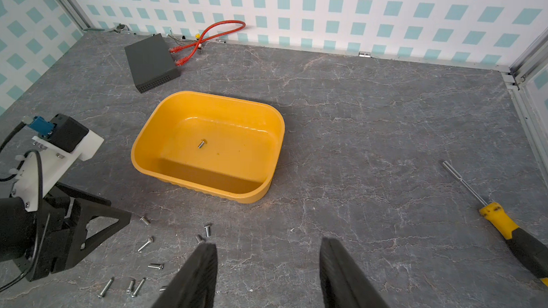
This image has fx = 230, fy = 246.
The straight-line distance between the gripper tips and the screwdriver is 16.1 inches.
